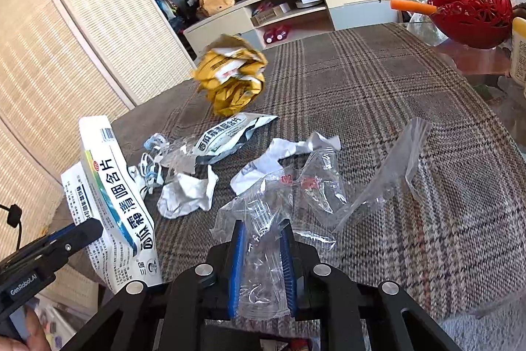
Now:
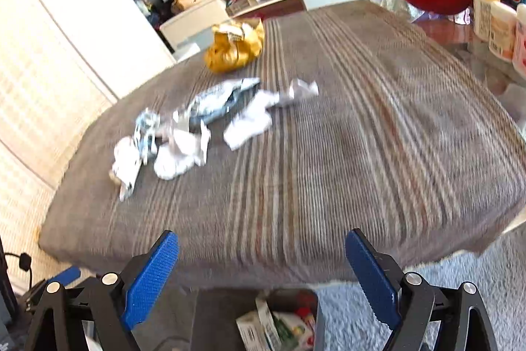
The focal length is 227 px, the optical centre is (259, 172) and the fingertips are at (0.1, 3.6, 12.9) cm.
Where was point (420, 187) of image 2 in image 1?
[431, 277]
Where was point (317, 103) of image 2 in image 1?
[336, 159]
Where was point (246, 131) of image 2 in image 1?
[255, 184]
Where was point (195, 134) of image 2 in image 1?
[201, 179]
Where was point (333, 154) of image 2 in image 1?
[345, 226]
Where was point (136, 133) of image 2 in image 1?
[143, 159]
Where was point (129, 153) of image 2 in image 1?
[134, 183]
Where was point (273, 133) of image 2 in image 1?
[284, 192]
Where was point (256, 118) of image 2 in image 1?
[268, 170]
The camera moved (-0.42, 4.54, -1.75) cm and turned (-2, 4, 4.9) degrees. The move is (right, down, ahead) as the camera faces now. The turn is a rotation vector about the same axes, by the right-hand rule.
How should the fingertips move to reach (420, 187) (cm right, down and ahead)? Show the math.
Same point in image 1: (431, 277)
Lens distortion: too large to triangulate
Depth ≈ 13.3 cm
Right of the camera ≈ 11.5 cm
Down from the camera ≈ 1.1 cm
Offset = (right, down, depth) - fingertips = (11.5, 1.1, 13.3) - (0.1, 3.6, 12.9) = (11.4, -2.5, 0.4) cm
Between the fingers? no
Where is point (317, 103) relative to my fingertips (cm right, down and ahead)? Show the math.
Same point in image 1: (336, 159)
Lens distortion: too large to triangulate
Depth ≈ 22.6 cm
Right of the camera ≈ 6.0 cm
Down from the camera ≈ -7.3 cm
Offset = (right, down, depth) - fingertips = (6.0, -7.3, 22.6) - (0.1, 3.6, 12.9) = (5.9, -10.9, 9.7) cm
Between the fingers? no
